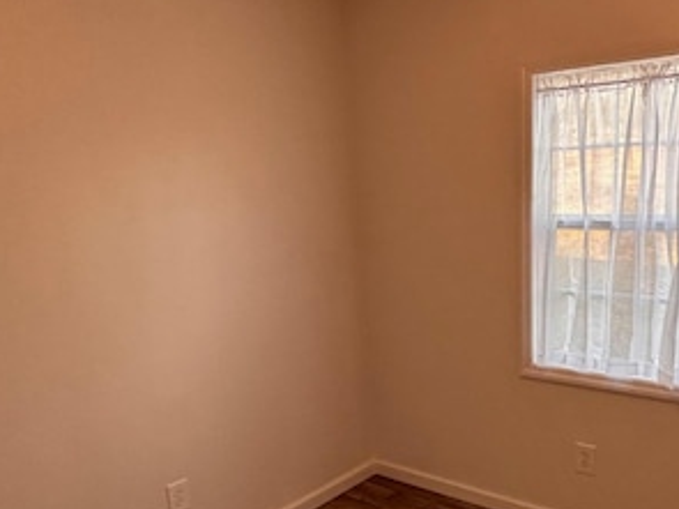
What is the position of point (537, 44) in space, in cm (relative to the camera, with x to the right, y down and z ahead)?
(73, -74, 230)

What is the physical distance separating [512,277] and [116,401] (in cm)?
152

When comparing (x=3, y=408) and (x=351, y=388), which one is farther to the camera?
(x=351, y=388)

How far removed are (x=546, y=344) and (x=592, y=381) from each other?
0.24 metres

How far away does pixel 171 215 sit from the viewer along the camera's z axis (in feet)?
7.73

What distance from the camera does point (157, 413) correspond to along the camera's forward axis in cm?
232

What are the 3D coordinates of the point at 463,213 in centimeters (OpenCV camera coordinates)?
(53, -16, 259)

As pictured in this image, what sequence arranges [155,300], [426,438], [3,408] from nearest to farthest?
[3,408]
[155,300]
[426,438]

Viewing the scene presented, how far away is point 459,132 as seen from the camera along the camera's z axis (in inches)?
101

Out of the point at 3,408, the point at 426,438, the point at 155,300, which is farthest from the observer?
the point at 426,438

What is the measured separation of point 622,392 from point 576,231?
0.63 meters

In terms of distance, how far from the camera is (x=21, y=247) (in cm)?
201

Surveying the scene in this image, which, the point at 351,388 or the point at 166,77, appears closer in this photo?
the point at 166,77

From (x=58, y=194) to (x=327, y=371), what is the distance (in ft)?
4.45

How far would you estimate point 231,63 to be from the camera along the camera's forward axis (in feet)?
8.26

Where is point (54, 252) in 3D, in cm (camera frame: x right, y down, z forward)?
(-84, 1, 207)

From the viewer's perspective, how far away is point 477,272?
8.44 feet

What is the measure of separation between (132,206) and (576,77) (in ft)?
5.21

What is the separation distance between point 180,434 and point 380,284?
111cm

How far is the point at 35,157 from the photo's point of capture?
2.04m

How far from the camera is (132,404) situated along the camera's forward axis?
2.25 m

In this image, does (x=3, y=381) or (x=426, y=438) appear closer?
(x=3, y=381)

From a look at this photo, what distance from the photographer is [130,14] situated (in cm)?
225
